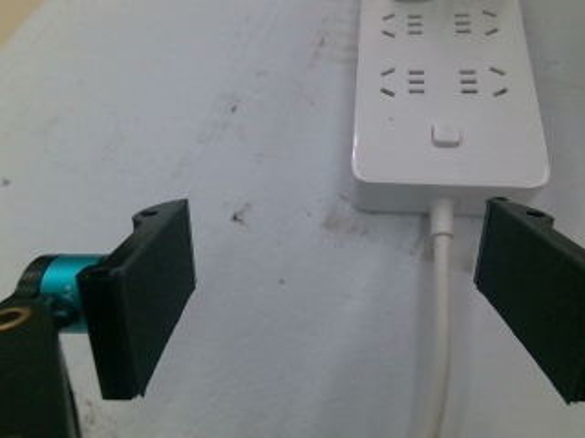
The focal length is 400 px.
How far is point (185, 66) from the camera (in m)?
0.271
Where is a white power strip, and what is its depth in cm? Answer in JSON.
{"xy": [448, 137], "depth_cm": 18.2}
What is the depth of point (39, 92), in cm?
28.0
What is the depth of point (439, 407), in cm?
15.7
